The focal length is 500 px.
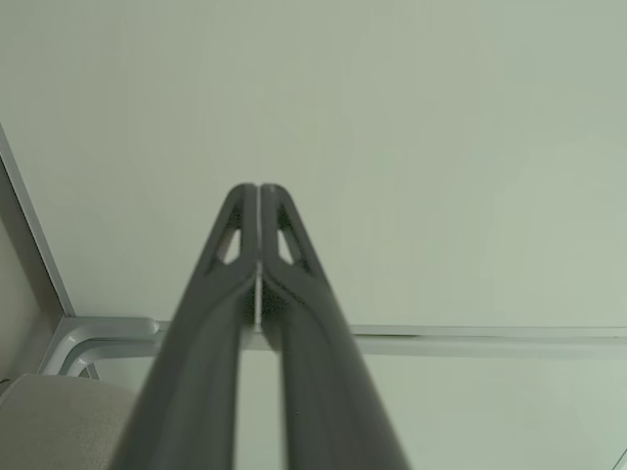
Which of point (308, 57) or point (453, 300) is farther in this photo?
point (453, 300)

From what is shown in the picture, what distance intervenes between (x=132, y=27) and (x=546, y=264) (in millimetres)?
688

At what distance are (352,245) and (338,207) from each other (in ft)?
0.254

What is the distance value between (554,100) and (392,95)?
193 mm

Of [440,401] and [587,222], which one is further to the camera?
[440,401]

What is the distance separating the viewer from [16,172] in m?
0.694

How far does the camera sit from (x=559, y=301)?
86.6 centimetres

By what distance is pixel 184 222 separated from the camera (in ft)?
2.503

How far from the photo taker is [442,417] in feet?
3.569

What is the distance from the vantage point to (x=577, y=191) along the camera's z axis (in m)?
0.720

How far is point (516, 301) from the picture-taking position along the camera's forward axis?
0.867m

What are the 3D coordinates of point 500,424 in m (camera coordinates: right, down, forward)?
(0.369, 0.374, 1.096)

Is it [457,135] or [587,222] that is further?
[587,222]

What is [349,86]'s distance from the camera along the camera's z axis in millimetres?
620

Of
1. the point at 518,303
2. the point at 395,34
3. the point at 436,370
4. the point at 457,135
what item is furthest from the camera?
the point at 436,370

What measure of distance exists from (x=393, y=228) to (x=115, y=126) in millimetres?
432

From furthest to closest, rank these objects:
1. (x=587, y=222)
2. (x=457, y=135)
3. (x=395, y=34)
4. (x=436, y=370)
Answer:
(x=436, y=370) → (x=587, y=222) → (x=457, y=135) → (x=395, y=34)

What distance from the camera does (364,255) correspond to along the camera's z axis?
805 mm

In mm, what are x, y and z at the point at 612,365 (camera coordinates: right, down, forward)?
(518, 223, 965)

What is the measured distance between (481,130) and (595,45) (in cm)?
15.4

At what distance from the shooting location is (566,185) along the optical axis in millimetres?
714

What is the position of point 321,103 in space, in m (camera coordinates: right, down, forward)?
(0.012, -0.170, 0.637)

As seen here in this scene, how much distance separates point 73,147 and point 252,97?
0.900 ft
